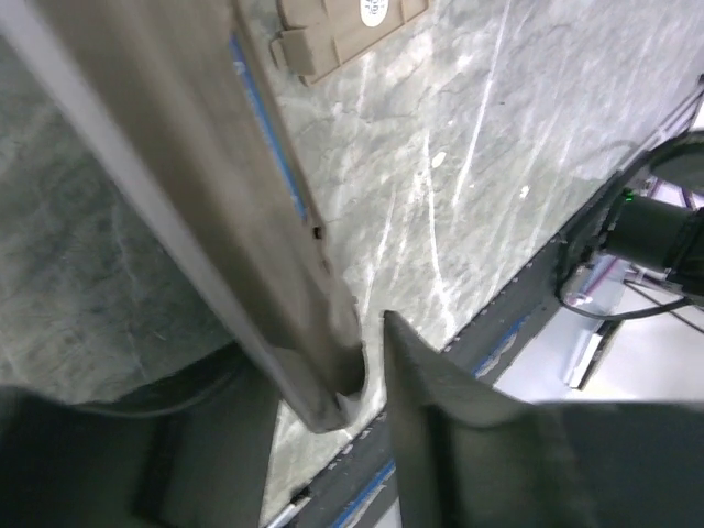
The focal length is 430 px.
Q: From where the camera sits, does pixel (494,381) lie nearer than pixel (515,166)?
A: nope
Q: Estimate depth: pixel (29,89). Round it.
A: about 3 in
Q: what depth is pixel (449,200) at
Round it.
A: about 8 in
Q: distance from camera to pixel (43,322)? Round it.
A: about 4 in
Q: Could you estimate how far pixel (407,394) is from the camera? Round it.
A: about 3 in
